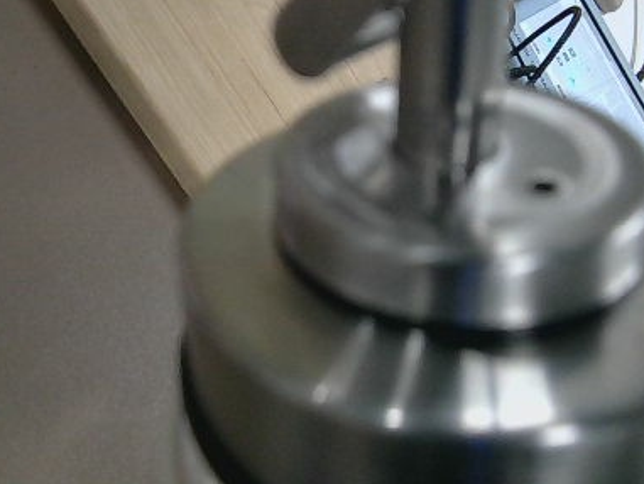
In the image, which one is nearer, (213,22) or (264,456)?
(264,456)

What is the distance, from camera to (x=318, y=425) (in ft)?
0.479

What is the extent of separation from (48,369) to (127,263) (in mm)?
55

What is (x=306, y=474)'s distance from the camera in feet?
0.499

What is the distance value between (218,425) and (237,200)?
5.3cm

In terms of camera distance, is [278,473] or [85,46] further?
[85,46]

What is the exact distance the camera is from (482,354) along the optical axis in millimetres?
148

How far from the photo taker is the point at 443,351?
148mm

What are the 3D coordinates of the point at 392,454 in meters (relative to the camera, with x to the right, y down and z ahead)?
(0.013, 0.038, 0.143)

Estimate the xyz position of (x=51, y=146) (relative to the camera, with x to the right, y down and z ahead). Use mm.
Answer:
(-112, -40, 323)

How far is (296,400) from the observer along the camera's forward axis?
0.147m

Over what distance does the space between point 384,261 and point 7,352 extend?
0.633 ft

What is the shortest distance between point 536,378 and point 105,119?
25.1 cm

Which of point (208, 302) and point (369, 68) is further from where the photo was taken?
point (369, 68)

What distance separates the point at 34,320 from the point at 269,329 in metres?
0.174

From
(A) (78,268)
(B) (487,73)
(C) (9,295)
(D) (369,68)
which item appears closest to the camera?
(B) (487,73)

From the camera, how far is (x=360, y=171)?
6.41 inches

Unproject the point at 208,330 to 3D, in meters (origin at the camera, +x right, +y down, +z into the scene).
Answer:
(-0.023, 0.018, 0.160)

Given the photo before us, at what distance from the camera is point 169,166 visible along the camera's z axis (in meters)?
0.355

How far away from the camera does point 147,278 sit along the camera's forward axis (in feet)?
1.096

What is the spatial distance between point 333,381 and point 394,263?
2.5cm

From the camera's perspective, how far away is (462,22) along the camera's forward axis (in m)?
0.137

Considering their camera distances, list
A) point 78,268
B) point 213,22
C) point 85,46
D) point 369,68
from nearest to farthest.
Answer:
point 78,268, point 85,46, point 213,22, point 369,68
